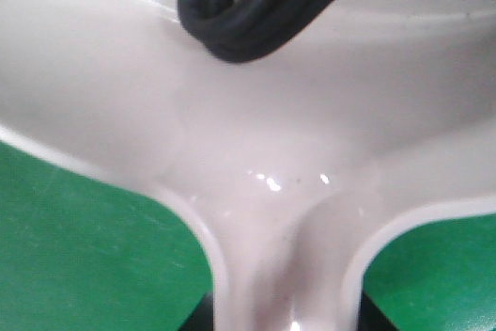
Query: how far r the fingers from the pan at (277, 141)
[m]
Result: 0.05 m
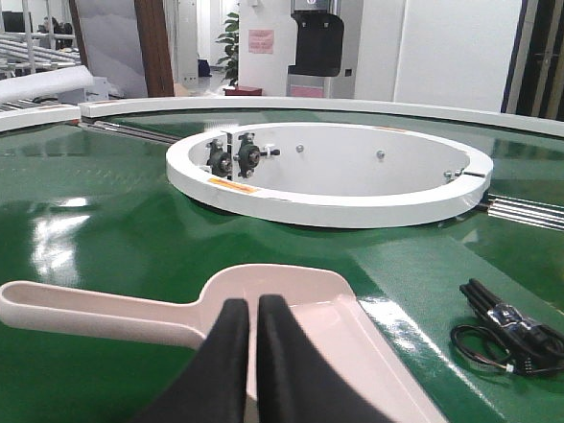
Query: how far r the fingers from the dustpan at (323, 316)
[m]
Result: 0.33 m
